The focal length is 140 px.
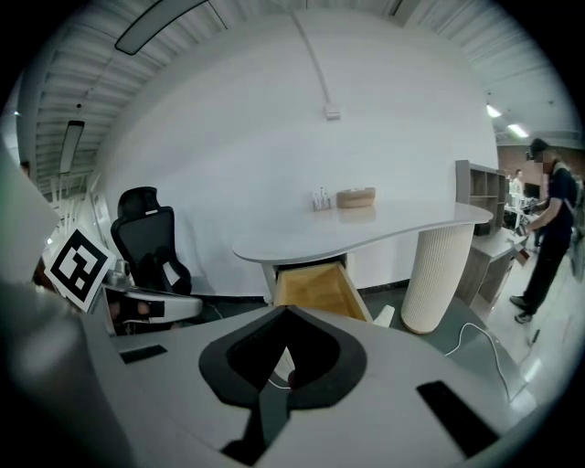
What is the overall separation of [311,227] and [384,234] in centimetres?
24.9

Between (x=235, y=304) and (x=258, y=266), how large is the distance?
0.521 m

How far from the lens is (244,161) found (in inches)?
30.68

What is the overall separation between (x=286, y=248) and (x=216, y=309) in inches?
49.59

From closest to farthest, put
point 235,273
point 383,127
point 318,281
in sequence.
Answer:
point 318,281
point 383,127
point 235,273

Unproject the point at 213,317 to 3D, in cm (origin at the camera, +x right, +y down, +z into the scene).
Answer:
(-71.8, 74.0, 105.3)

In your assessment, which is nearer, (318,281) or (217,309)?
(318,281)

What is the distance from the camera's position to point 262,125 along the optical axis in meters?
0.695

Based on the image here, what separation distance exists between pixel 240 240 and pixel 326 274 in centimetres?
33.3

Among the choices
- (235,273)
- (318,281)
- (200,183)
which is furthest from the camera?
(235,273)

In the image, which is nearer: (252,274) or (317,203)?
(317,203)

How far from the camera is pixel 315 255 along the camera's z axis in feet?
0.949

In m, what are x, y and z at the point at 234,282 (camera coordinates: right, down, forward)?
(-0.499, 0.402, 1.109)

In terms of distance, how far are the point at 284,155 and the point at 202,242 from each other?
0.909 metres

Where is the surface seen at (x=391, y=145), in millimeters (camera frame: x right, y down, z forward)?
(596, -545, 638)

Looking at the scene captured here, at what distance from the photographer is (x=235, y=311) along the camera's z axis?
3.608 feet

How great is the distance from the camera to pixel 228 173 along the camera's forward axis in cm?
81.3

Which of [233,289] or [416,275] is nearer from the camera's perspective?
[416,275]

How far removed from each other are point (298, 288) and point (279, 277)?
0.090m

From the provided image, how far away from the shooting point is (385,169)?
69.1 cm

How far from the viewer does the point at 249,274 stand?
105.6cm

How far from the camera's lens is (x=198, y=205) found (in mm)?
912

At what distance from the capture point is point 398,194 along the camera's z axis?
2.380 feet
